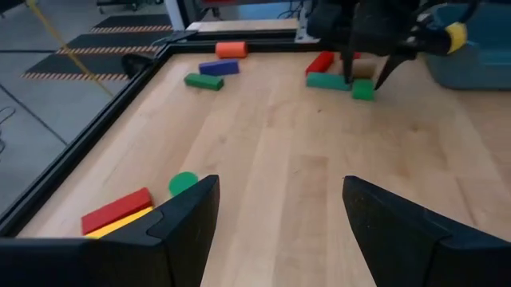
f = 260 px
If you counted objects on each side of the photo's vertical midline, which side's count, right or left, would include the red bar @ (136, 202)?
Left.
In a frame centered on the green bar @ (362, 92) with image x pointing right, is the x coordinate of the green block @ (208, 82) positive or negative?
Negative.
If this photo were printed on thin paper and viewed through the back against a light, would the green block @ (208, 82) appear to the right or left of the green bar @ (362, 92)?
Right.
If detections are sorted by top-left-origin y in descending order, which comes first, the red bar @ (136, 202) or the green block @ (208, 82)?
The red bar.
